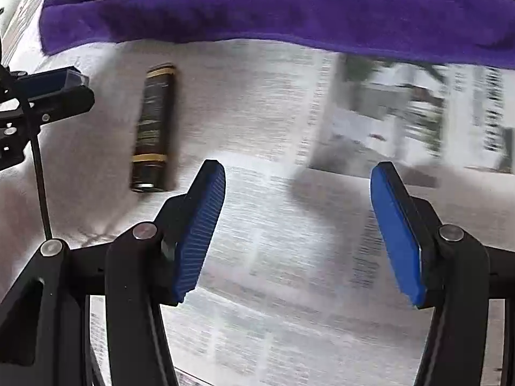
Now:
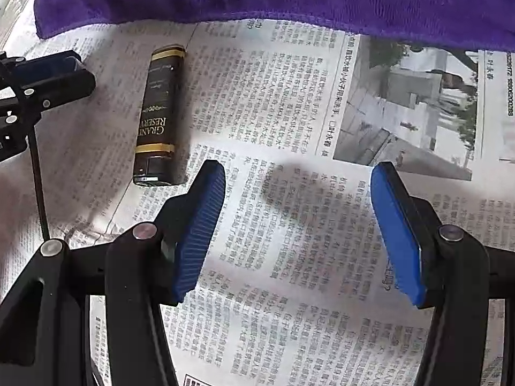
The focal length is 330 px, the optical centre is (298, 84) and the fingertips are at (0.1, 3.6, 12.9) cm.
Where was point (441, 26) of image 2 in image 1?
[412, 42]
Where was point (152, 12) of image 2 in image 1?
[147, 32]
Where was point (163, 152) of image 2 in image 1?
[156, 162]
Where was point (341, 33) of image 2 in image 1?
[318, 51]
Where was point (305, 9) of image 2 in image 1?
[286, 30]
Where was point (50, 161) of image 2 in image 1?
[52, 170]
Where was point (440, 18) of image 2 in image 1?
[411, 34]
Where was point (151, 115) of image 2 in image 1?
[146, 128]
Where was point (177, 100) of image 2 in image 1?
[170, 115]
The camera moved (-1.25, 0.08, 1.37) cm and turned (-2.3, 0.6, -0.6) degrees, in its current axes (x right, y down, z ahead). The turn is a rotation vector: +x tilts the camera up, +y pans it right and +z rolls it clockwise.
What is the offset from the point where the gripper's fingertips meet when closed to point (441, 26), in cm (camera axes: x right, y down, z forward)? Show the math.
In image 1: (412, 42)
Lens distortion: too large to triangulate
Depth ~ 14.0 cm
Right of the camera ~ 6.6 cm
Down from the camera ~ -2.6 cm
Offset = (right, down, depth) - fingertips = (6.6, -2.6, 14.0) - (0.1, 3.6, 12.9) = (6.5, -6.2, 1.1) cm
Would closing now pinch that exact spot? no
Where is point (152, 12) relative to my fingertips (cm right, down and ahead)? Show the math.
In image 1: (147, 32)
Lens distortion: large, but it has little effect on this depth
With the camera's turn undone = (147, 32) rotated by (2.3, -0.6, 0.6) degrees = (142, 16)
Disparity in x = 142 - 152 = -10 px
Pixels from centre = 142 - 298 = -156 px
Depth = (focal length * move right - pixels from centre * move ahead) / disparity = (330 * (-1.25) - (-156) * 1.37) / (-10) = (-412.5 - (-213.72)) / (-10) = -198.78 / (-10) = 19.9 cm
Right of the camera ~ -9.6 cm
Down from the camera ~ -4.8 cm
Offset = (right, down, depth) - fingertips = (-9.6, -4.8, 19.9) - (0.1, 3.6, 12.9) = (-9.7, -8.4, 7.0) cm
Would closing now pinch that exact spot? no
